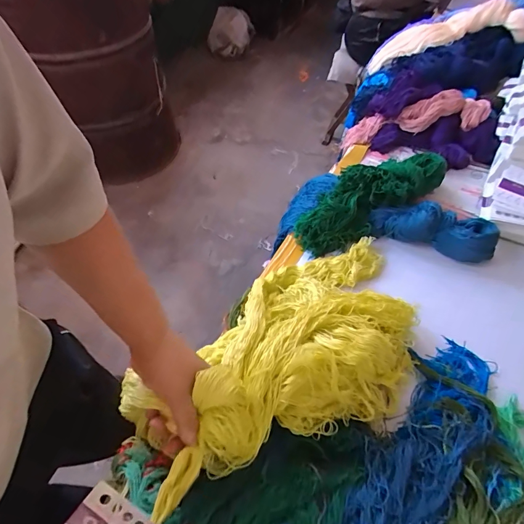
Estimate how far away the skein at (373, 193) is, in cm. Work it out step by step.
Edge pixels: (300, 246), (437, 154)
True size ≈ 32.1 cm
Size in the image = √((437 − 300)² + (246 − 154)²) = 165 px
Focal length ≈ 370 px
Depth = focal length × true size ÷ size in the image = 370 × 32.1 ÷ 165 = 72.0 cm
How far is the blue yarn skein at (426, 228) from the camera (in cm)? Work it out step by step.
Edge pixels: (371, 212), (496, 248)
True size ≈ 23.5 cm
Size in the image = √((496 − 371)² + (248 − 212)²) = 130 px
Depth = focal length × true size ÷ size in the image = 370 × 23.5 ÷ 130 = 66.9 cm
